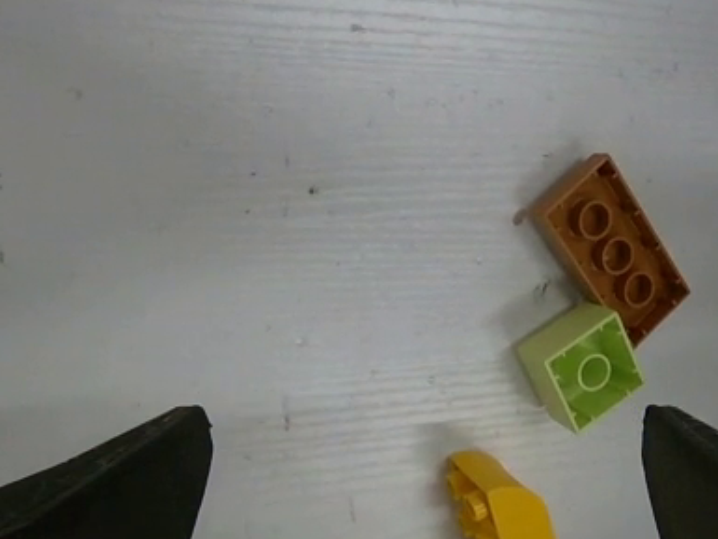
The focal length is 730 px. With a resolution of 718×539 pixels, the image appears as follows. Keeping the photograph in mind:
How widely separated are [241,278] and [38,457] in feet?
0.250

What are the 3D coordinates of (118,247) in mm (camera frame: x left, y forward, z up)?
(66, 212, 6)

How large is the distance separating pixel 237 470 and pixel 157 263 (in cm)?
6.9

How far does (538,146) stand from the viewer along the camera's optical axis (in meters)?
0.243

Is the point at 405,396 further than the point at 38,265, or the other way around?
the point at 405,396

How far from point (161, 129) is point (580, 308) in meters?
0.145

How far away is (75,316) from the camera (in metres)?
0.212

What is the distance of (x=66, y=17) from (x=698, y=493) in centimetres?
18.6

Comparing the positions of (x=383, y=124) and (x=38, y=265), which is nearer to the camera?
(x=38, y=265)

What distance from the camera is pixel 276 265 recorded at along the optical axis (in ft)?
0.739

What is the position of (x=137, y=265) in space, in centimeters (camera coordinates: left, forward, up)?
(6.1, 21.4, 0.1)

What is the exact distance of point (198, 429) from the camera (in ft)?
0.500

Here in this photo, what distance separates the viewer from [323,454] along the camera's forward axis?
9.37 inches

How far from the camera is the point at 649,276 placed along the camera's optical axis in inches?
9.84

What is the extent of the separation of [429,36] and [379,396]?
114mm

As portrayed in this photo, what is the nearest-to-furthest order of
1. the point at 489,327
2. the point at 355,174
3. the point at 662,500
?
the point at 662,500 < the point at 355,174 < the point at 489,327

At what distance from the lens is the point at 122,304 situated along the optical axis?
0.704 ft

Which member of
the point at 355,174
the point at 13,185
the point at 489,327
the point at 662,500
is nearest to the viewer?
the point at 662,500

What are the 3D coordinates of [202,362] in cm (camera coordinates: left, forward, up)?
(4.6, 22.3, -2.8)

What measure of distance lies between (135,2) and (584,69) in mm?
139

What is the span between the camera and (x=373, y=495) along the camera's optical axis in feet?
0.804

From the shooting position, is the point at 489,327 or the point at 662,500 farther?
the point at 489,327

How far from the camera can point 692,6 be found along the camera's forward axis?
25.3 centimetres
